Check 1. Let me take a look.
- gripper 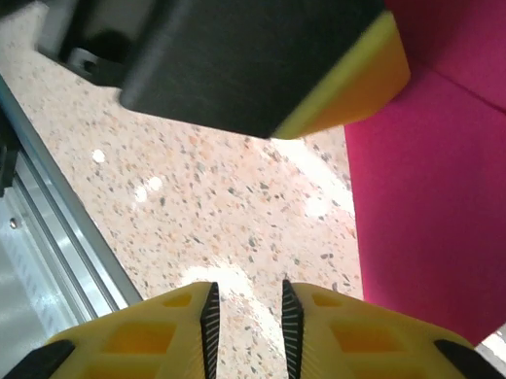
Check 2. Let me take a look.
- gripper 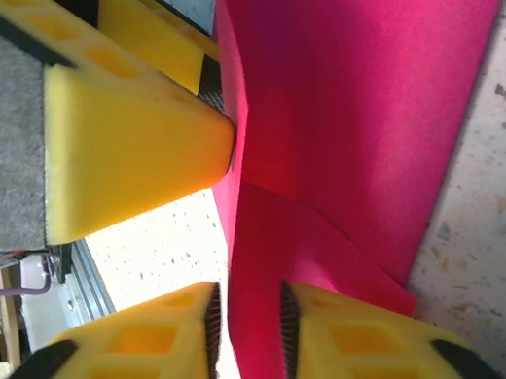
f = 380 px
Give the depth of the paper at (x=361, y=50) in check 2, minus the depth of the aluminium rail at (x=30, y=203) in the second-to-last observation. -8.8 inches.
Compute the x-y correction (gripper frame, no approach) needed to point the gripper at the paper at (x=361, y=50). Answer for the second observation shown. 1.0 inches right, 2.2 inches up.
